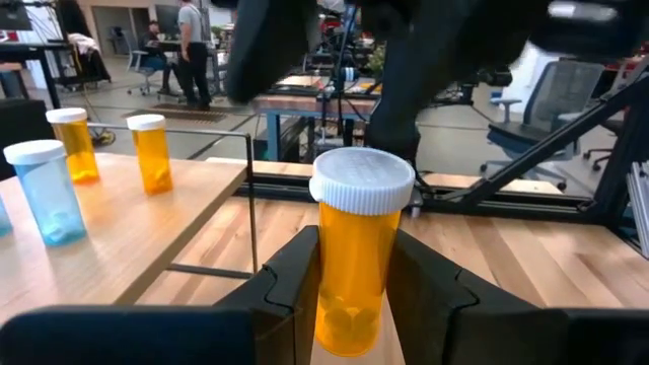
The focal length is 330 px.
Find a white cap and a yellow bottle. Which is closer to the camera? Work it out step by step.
White cap: pixel (361, 181), depth ~ 8.3 cm
Yellow bottle: pixel (145, 125), depth ~ 25.7 cm
Compare the depths: 8.3 < 25.7
Closer: white cap
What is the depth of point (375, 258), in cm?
9.1
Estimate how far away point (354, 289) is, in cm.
9.3
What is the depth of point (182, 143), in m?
3.361
